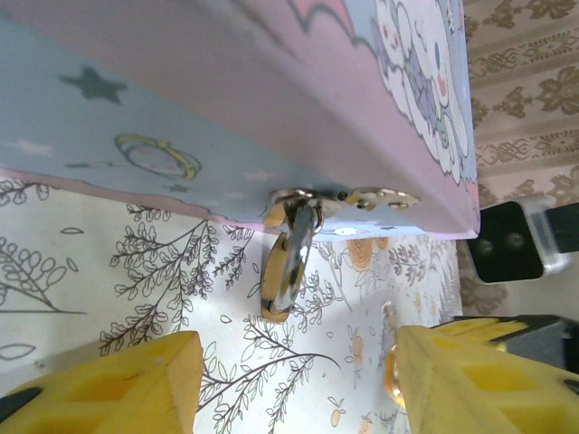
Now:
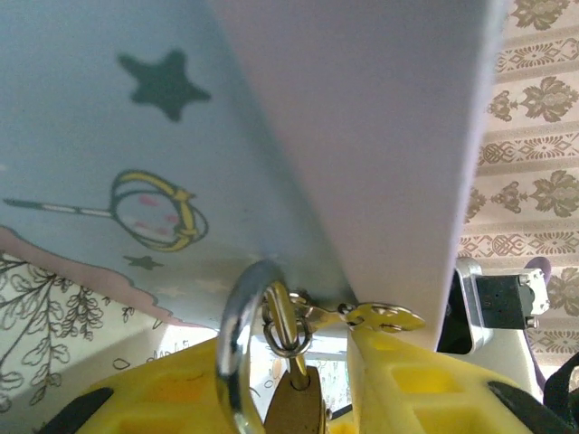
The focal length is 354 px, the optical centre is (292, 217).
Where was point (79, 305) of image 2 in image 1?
[197, 274]
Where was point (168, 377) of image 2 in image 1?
on the gripper
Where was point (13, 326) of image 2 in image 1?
[161, 284]
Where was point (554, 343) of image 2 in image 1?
out of view
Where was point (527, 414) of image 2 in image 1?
on the gripper
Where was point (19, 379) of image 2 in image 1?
[166, 316]
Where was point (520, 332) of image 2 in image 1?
out of view
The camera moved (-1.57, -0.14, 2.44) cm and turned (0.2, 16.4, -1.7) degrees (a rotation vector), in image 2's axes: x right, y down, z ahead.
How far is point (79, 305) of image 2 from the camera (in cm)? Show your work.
In image 1: (197, 274)
Lens distortion: small
Without the rotation = (197, 274) rotated by (-0.2, -16.4, 1.7) degrees = (74, 278)
Parallax in y = 278 - 305 = -27 px
Pixels from centre = 278 - 217 = 61 px
Depth = (focal length × move down - pixels from centre × move ahead) / parallax = (354 × (-0.14) - 61 × 2.44) / (-27) = (-49.56 - 148.84) / (-27) = -198.4 / (-27) = 7.3 cm
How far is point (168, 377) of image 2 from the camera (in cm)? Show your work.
In image 1: it moves with the camera, so can't triangulate
Estimated depth ≈ 7.1 cm
